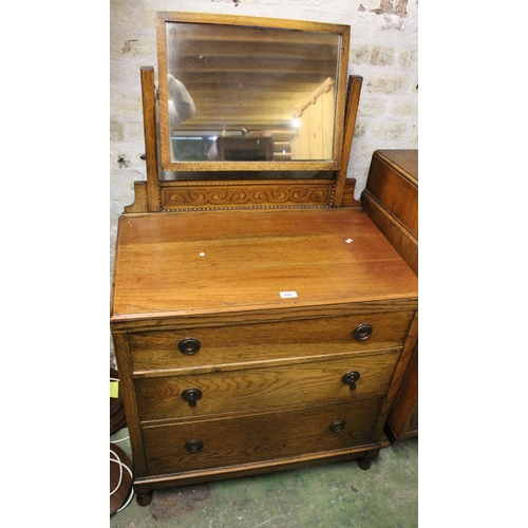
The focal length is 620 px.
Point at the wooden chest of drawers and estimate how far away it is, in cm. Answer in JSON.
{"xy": [257, 340], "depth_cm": 172.8}
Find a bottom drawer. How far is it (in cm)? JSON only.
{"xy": [257, 436], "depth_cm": 194.7}
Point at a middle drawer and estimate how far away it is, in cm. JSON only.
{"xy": [266, 388], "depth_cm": 183.5}
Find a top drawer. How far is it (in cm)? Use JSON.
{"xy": [264, 342], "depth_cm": 174.0}
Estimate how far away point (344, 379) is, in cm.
188.6
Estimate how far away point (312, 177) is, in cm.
210.6
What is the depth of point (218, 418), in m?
1.864
